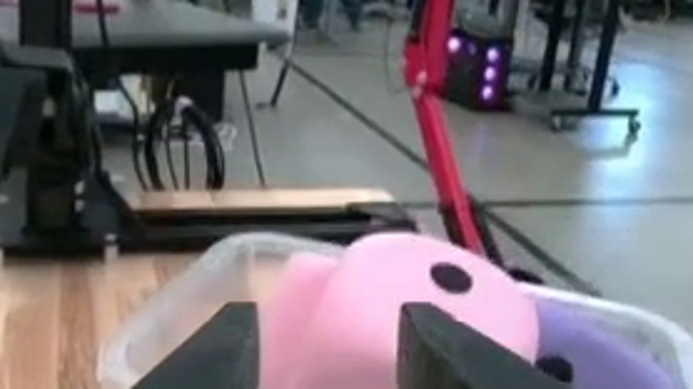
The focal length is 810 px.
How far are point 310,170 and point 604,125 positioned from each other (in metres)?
2.290

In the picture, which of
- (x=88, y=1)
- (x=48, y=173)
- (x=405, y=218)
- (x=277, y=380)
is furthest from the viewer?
(x=88, y=1)

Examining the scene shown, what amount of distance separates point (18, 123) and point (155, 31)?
893 millimetres

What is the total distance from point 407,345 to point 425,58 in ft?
1.871

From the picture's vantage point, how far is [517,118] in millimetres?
5033

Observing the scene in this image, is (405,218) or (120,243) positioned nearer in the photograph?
(120,243)

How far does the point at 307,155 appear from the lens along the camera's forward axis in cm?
372.4

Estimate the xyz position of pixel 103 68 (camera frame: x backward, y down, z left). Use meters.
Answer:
(-1.141, -0.182, 0.353)

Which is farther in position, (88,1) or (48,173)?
(88,1)

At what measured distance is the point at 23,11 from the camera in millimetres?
674

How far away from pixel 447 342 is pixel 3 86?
31.4cm

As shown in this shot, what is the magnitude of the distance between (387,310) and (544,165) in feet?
13.126

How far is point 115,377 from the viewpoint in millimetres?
330

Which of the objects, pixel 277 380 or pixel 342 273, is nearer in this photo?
pixel 342 273

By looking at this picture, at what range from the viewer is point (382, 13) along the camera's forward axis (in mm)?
5982

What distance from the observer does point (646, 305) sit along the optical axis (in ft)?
9.357

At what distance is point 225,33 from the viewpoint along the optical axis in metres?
1.240

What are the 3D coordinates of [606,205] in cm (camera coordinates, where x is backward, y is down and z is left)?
(-372.1, 5.0, -112.9)

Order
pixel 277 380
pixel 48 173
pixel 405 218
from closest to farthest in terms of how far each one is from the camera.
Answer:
pixel 277 380 < pixel 48 173 < pixel 405 218

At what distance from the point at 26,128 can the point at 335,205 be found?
0.574 metres

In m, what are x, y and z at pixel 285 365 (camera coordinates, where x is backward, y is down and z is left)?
(-0.352, 0.074, 0.028)

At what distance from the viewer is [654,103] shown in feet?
17.726

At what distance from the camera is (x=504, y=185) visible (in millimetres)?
3833
